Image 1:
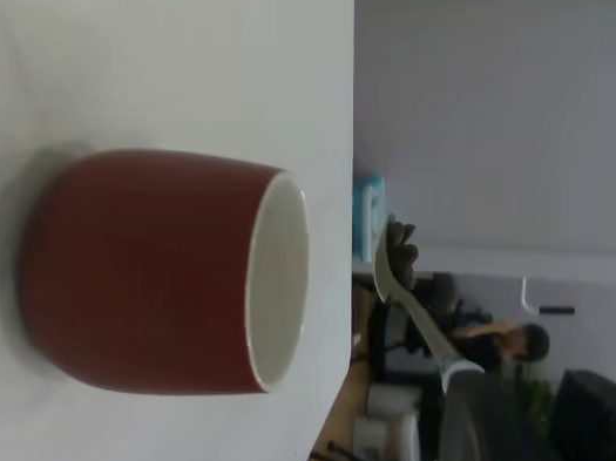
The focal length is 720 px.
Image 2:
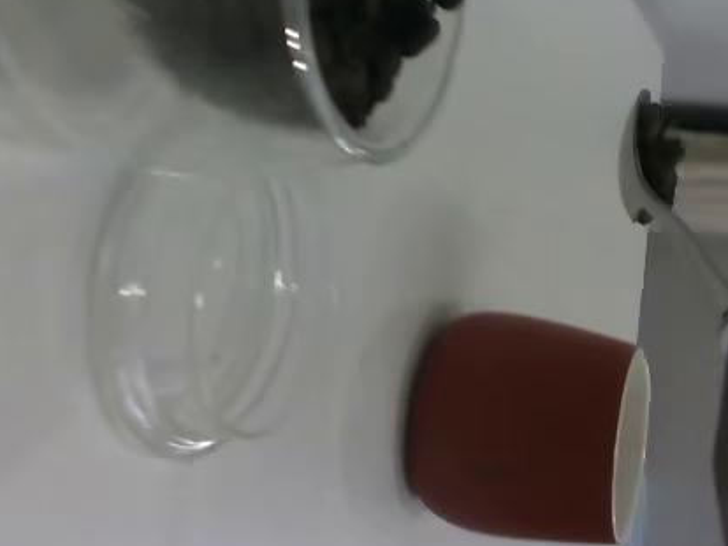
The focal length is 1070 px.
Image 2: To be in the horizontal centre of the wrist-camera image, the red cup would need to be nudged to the left.
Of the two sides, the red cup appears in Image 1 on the left.
